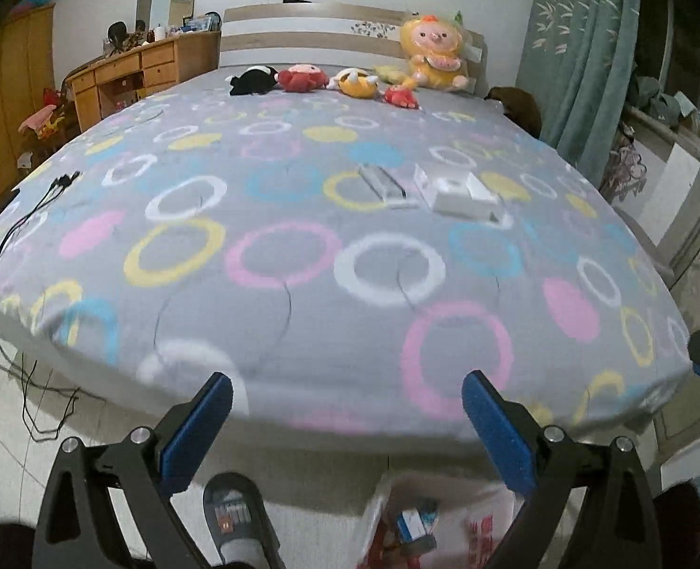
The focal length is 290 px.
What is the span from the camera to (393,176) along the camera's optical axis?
412 mm

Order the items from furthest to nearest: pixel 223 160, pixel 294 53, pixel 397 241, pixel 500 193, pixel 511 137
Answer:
pixel 294 53, pixel 511 137, pixel 500 193, pixel 223 160, pixel 397 241

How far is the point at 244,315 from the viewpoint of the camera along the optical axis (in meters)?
0.212

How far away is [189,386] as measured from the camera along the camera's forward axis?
0.590 ft

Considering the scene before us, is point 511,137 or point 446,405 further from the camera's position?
point 511,137

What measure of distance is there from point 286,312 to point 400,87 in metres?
0.985

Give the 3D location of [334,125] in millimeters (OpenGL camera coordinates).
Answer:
(-32, 346, -565)

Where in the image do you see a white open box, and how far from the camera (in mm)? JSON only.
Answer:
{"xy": [459, 195], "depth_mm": 345}

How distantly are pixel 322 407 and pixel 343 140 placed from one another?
0.473 m

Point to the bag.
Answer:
(482, 528)

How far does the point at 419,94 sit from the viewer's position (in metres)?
1.131

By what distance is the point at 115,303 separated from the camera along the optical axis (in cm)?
19.7

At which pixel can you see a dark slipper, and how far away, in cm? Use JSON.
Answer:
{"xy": [237, 517], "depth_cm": 35.9}

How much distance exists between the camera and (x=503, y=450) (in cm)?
7.0

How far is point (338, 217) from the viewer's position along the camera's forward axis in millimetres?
314

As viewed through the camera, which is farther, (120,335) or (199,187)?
(199,187)

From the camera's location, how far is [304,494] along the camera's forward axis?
468mm

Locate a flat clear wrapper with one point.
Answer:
[382,183]

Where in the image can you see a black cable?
[9, 232]

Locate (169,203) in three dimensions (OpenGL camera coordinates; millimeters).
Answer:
(-228, 105, -305)

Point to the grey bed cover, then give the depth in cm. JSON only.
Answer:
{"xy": [301, 202], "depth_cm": 32.9}

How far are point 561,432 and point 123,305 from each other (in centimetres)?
29.7

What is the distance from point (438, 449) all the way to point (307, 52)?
2.119 m
